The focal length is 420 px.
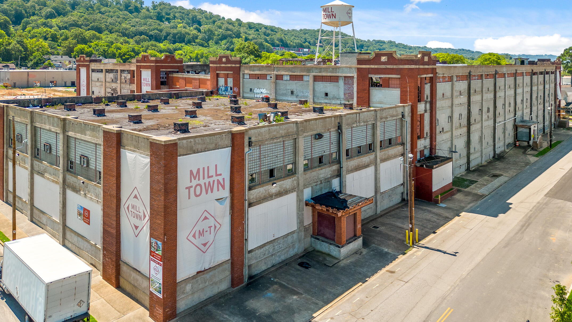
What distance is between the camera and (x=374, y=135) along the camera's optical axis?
41.8m

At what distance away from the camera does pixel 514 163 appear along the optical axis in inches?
2557

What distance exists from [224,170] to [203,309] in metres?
8.81

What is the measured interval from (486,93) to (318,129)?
134 feet

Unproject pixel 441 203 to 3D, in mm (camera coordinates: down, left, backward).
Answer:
(4712, -17207, -46625)

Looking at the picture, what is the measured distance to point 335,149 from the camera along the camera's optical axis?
123 ft

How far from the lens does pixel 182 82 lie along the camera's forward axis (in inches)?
3000

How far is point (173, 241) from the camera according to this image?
81.4ft

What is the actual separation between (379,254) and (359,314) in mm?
9054

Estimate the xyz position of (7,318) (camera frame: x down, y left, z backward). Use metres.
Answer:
(9.45, 16.79, -25.30)

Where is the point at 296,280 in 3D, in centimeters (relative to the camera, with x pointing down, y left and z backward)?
(846, -75, -2992)

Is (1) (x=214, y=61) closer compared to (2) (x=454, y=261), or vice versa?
(2) (x=454, y=261)

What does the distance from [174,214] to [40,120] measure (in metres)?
19.7

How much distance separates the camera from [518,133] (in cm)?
7588

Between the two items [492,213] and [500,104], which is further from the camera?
[500,104]

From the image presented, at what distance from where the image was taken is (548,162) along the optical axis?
65.0 m

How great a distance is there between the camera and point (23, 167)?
39469 millimetres

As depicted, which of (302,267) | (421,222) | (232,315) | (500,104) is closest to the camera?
(232,315)

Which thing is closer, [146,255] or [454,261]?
[146,255]

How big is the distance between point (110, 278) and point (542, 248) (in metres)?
34.5

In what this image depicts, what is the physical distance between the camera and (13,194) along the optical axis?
1257 inches

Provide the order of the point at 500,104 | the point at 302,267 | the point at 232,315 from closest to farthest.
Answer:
the point at 232,315, the point at 302,267, the point at 500,104

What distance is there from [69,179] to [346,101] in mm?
33610
